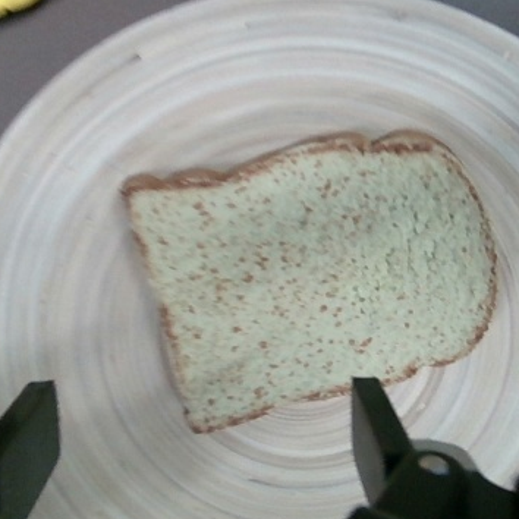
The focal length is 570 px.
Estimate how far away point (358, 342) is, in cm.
24.0
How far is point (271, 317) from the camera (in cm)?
23.9
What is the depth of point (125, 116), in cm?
22.6
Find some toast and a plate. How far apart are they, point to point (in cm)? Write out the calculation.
Toast: at (320, 276), depth ≈ 23.6 cm
Plate: at (65, 276), depth ≈ 24.0 cm
Difference in the image plane ≈ 10.7 cm
Depth difference = 24.0 - 23.6 = 0.4 cm
Total distance = √(difference in the image plane² + depth difference²) = √(10.7² + 0.4²) = 10.7 cm
